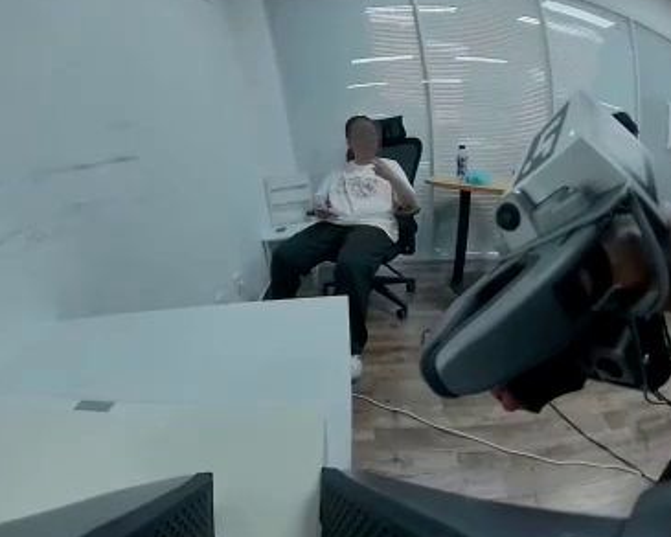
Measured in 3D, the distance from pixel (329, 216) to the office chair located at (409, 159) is 0.606 m.
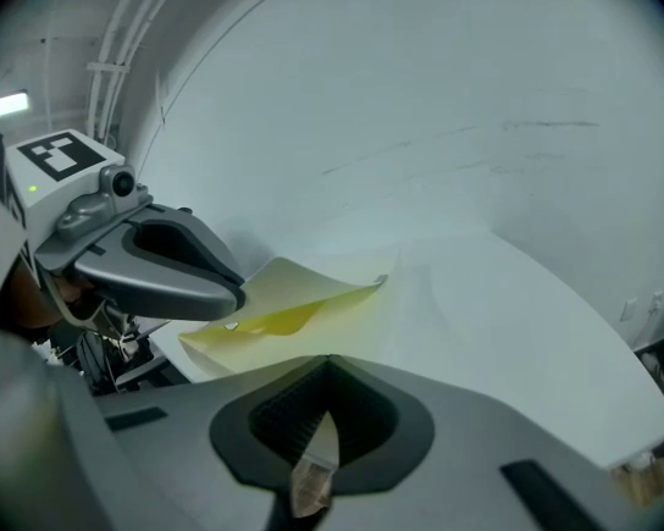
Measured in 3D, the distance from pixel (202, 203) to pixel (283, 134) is 0.764 m.
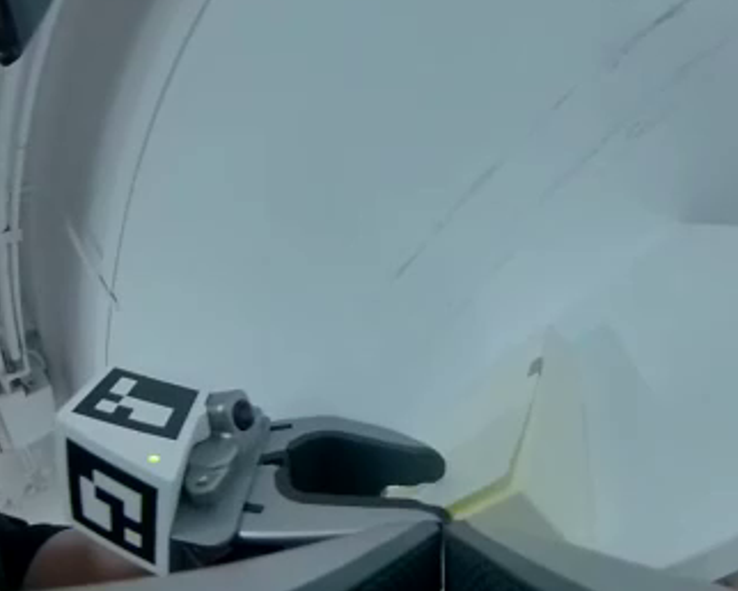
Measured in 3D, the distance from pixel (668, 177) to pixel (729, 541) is 0.641 m.
